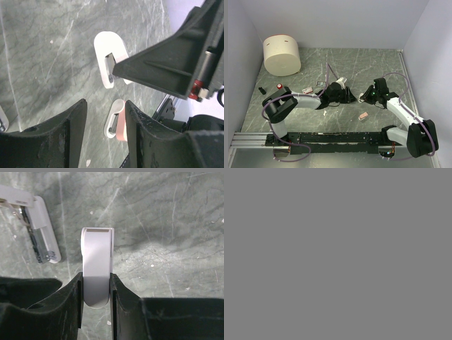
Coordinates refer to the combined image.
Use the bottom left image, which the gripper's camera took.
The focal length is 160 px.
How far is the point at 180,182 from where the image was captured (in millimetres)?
138

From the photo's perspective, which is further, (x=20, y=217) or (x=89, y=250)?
(x=20, y=217)

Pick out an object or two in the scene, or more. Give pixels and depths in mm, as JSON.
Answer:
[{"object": "stapler", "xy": [41, 229], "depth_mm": 231}]

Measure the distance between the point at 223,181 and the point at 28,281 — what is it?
0.672 feet

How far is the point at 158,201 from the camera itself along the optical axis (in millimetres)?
153

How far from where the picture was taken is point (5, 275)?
41.8cm

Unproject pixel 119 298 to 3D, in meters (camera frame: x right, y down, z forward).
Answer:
(0.004, 0.022, 0.084)

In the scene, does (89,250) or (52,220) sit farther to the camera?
(52,220)

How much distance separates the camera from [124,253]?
197mm

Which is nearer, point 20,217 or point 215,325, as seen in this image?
point 215,325

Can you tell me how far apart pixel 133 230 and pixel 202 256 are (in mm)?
73

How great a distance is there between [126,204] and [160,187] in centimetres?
3.8

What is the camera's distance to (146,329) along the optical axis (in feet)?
0.120

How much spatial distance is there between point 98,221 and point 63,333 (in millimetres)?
149

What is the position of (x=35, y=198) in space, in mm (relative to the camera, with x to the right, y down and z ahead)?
(-108, -81, 218)

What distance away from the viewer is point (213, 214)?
0.448ft

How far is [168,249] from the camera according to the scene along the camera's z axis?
0.549 ft

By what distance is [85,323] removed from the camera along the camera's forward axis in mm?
309
